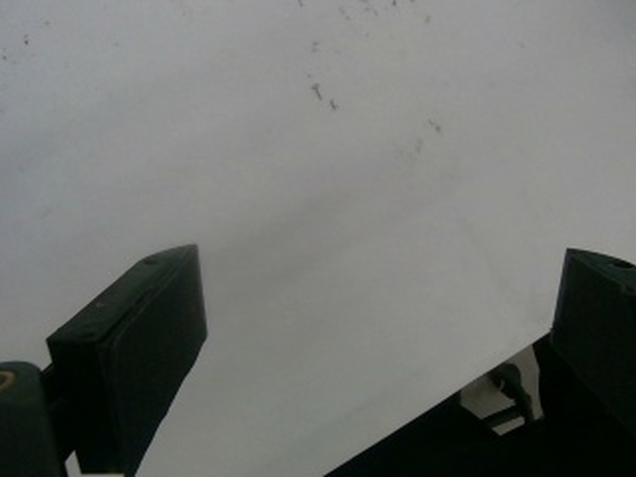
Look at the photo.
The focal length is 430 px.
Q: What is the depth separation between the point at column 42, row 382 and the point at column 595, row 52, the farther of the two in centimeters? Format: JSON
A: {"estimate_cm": 15.9}
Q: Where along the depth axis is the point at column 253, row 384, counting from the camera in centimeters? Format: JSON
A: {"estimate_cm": 20.2}
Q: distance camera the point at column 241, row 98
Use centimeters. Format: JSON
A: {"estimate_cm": 19.8}
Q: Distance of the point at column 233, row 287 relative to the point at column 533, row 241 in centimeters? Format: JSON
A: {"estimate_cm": 15.4}
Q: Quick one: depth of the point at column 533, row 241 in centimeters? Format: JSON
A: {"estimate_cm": 22.0}
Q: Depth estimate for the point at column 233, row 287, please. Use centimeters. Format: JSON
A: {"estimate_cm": 20.0}
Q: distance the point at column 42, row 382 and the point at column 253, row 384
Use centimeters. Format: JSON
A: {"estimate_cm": 14.6}
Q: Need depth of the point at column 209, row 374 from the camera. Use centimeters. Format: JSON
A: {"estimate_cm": 19.9}
